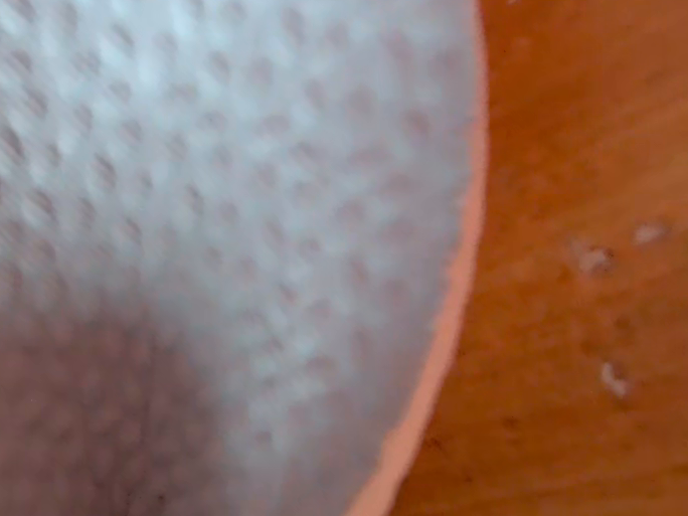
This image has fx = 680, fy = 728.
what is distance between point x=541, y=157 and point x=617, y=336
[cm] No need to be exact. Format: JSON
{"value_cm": 2}
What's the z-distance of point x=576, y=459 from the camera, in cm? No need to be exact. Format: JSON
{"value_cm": 10}
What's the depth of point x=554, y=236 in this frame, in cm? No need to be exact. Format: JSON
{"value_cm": 10}
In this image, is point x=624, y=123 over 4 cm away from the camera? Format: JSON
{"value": true}
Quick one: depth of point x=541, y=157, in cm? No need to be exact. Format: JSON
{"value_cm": 10}
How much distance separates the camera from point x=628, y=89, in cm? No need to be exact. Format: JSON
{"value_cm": 10}
